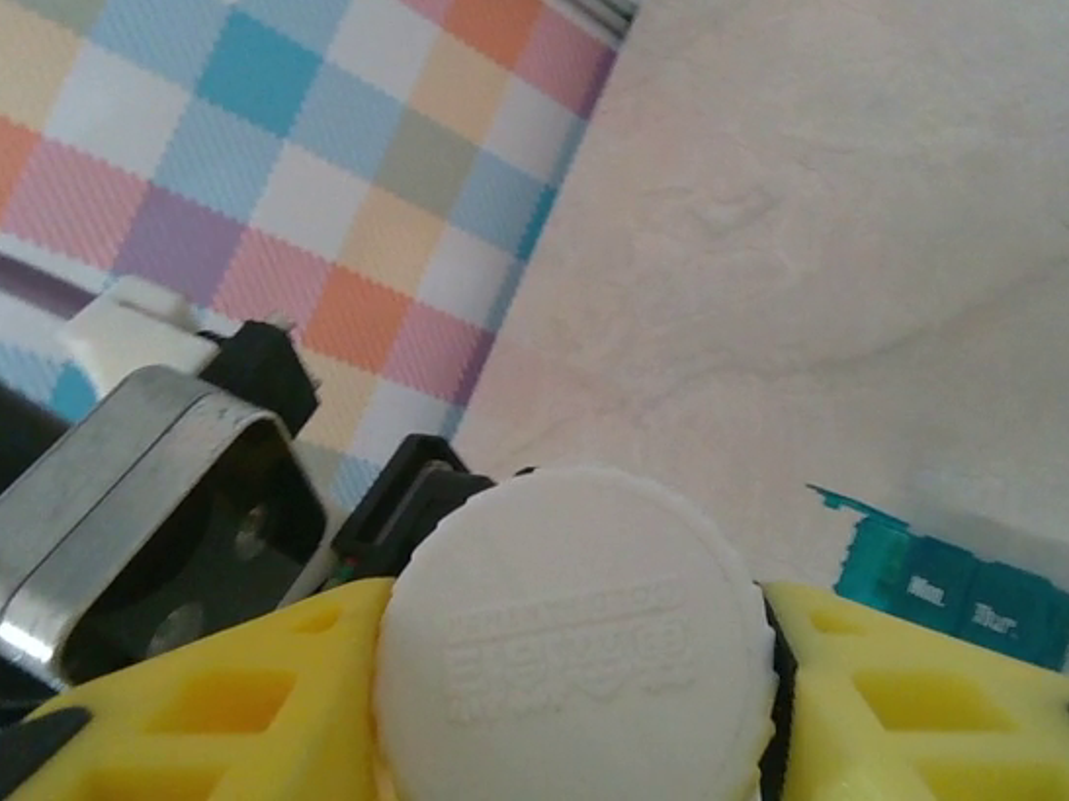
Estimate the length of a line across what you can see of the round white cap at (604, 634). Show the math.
Actual size ~ 3.9 cm
Edges: (382, 634), (770, 634)
Apparent size = 770 - 382 = 388 px
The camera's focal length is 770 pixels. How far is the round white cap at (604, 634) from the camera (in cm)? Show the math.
Distance from the camera = focal length * actual size / apparent size = 770 * 3.9 / 388 = 7.7 cm
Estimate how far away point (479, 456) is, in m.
0.70
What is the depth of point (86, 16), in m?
0.64
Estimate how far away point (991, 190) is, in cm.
37.1
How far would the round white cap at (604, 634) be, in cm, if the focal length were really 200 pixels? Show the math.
Distance from the camera = focal length * actual size / apparent size = 200 * 3.9 / 388 = 2.0 cm
